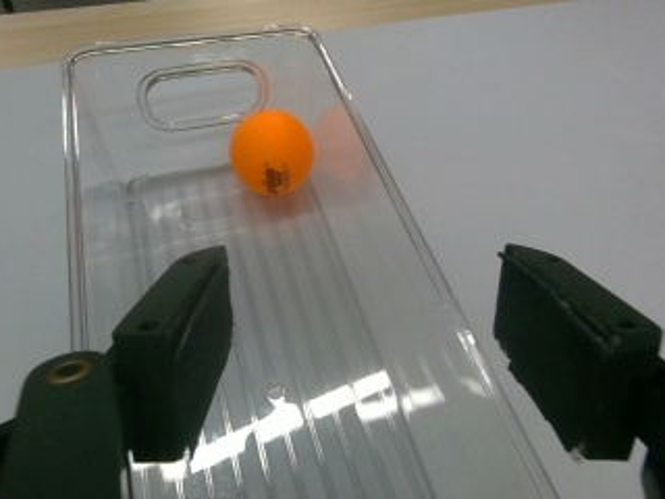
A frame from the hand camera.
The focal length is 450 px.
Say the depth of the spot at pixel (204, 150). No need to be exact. 0.24m
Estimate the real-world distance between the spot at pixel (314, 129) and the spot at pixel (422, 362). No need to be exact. 0.14m
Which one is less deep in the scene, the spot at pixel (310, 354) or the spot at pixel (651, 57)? the spot at pixel (310, 354)
